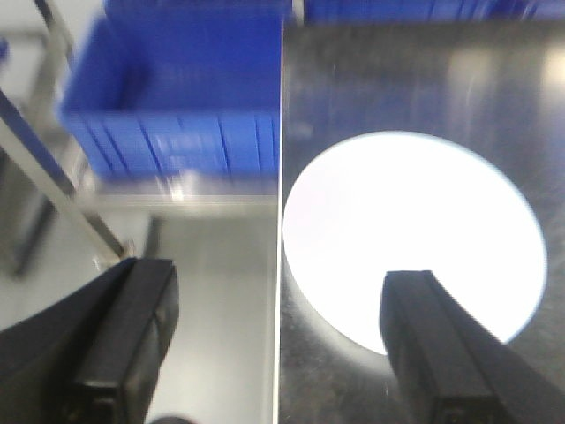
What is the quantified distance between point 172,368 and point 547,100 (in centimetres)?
104.5

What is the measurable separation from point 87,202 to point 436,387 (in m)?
0.852

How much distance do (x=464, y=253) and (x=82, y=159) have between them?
745 mm

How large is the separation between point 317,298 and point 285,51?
27.4 centimetres

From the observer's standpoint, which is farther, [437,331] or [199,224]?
[199,224]

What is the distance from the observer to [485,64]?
17.17 inches

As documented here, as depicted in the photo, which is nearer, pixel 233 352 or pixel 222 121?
pixel 222 121

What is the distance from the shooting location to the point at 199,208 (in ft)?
2.811

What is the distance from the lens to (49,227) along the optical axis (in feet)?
4.521

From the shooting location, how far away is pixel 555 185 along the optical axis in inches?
14.12

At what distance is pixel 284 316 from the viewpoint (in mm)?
308

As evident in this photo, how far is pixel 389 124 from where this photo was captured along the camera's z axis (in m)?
0.399

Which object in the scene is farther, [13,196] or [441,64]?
[13,196]

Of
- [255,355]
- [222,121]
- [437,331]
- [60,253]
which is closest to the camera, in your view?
[437,331]

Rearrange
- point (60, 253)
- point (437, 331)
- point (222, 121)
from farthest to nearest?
point (60, 253), point (222, 121), point (437, 331)

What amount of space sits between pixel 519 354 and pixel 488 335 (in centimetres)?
25.1

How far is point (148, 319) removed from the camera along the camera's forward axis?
3.61 inches

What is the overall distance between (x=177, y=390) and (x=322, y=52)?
0.963 metres

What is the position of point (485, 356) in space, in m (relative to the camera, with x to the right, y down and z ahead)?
(0.040, 0.030, 0.081)

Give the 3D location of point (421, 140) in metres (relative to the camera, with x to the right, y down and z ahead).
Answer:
(0.129, -0.045, 0.365)

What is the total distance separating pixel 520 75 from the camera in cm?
42.5

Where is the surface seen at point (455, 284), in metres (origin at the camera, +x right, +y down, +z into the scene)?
(0.135, 0.066, 0.314)

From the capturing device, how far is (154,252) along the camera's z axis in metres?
1.329
